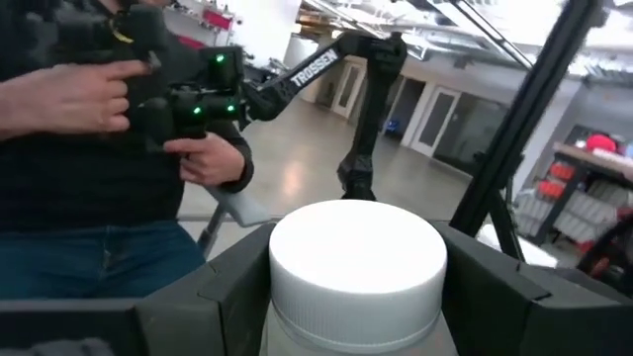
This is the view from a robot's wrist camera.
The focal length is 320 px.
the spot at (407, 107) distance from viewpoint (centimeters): 573.4
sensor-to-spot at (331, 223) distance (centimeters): 9.2
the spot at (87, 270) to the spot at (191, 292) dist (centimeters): 68.0
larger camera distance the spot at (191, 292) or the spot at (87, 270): spot at (87, 270)
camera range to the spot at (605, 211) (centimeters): 194.9
